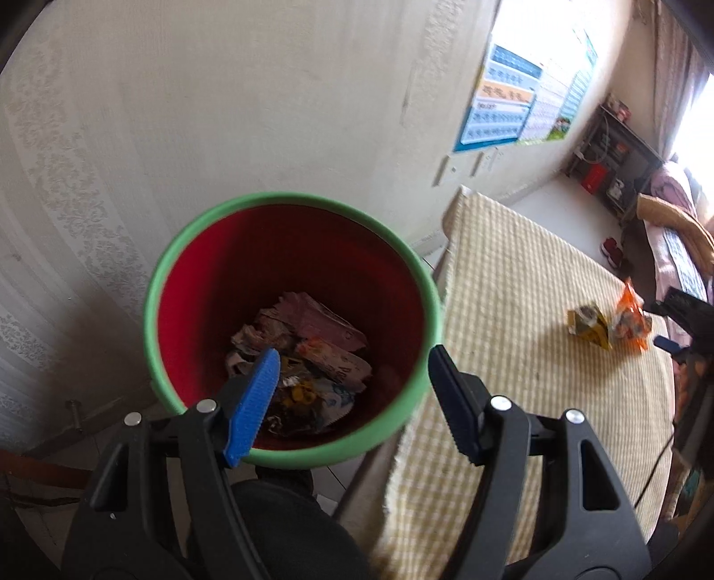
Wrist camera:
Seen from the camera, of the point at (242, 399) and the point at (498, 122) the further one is the point at (498, 122).
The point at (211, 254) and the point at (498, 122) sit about 71.9 centimeters from each other.
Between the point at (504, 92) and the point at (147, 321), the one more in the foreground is the point at (147, 321).
